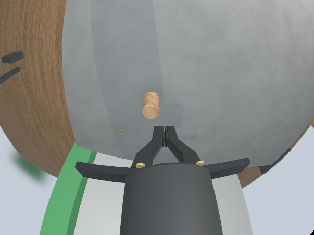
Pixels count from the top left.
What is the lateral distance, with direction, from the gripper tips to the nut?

8.2 cm to the left

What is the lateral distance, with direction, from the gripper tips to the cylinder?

1.4 cm to the left

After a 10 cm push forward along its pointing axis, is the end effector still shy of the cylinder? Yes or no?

No

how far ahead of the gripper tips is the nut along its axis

10.9 cm

